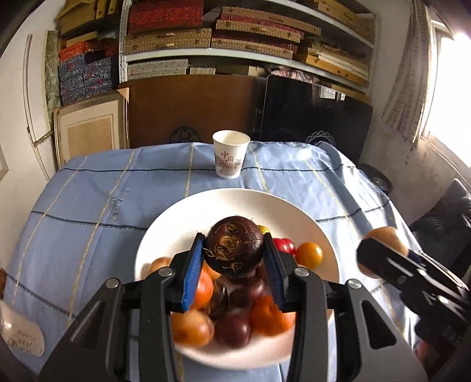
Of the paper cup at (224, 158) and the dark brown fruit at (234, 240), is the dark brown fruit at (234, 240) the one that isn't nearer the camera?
no
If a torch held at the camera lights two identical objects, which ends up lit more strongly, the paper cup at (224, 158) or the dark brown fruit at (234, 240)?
the dark brown fruit
